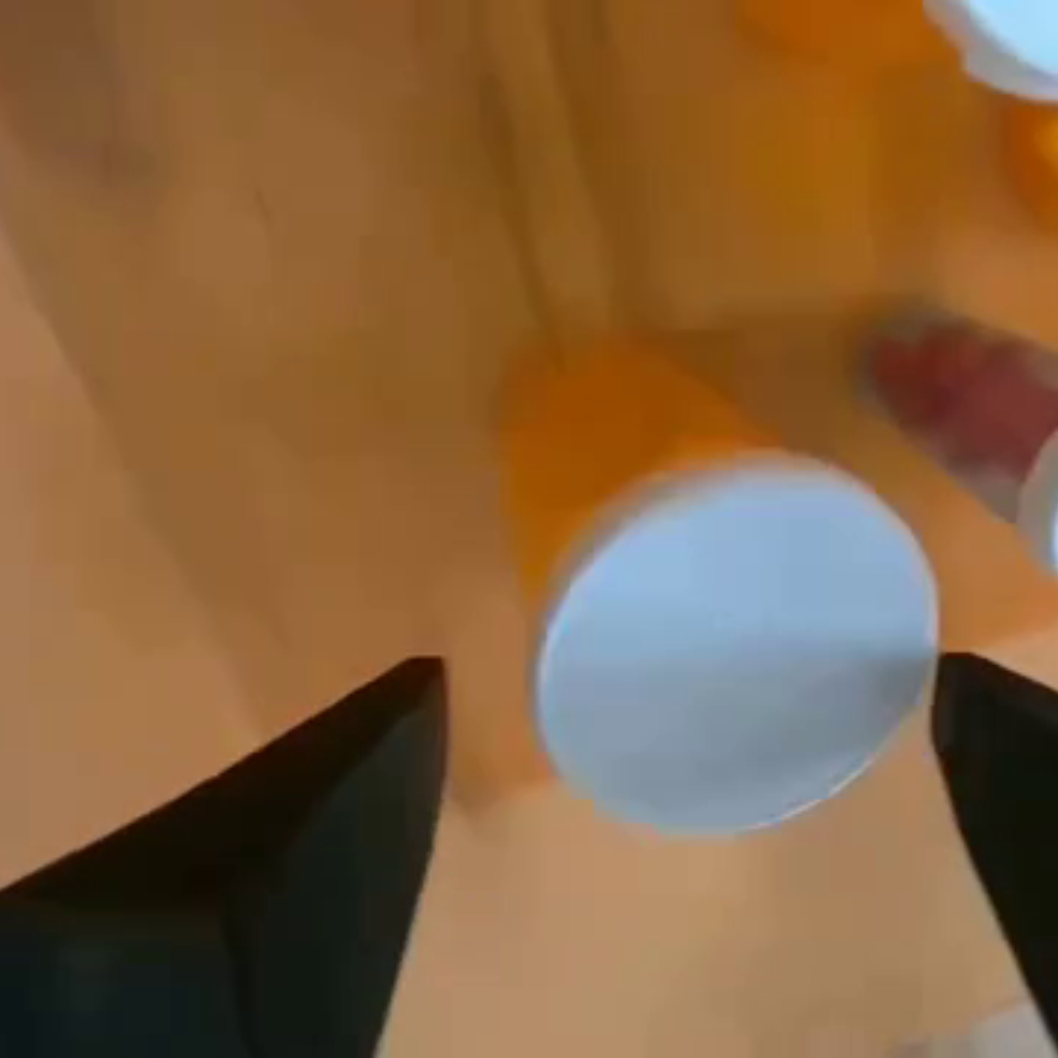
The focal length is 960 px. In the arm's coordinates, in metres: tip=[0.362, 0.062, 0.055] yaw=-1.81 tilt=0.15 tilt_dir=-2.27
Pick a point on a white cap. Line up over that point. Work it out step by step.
White cap: pixel (736, 633)
Spot straight below the gripper: (707, 687)
Gap right in the picture ≈ 0.000 m
Gap up in the picture ≈ 0.014 m
Picture right, in the arm's axes = (cos(yaw), sin(yaw)) = (cos(-1.81), sin(-1.81)) = (-0.237, -0.972)
Picture up, in the arm's axes = (-sin(yaw), cos(yaw)) = (0.972, -0.237)
Move = gap right × picture right + gap up × picture up = 0.000 × (-0.237, -0.972) + 0.014 × (0.972, -0.237) = (0.014, -0.003) m
Target = tip + move = (0.362, 0.062) + (0.014, -0.003) = (0.376, 0.059) m
Distance to move = √(0.014² + (-0.003)²) = 0.014 m
Lined up already (within 0.02 m)? 0.014 < 0.02, so yes
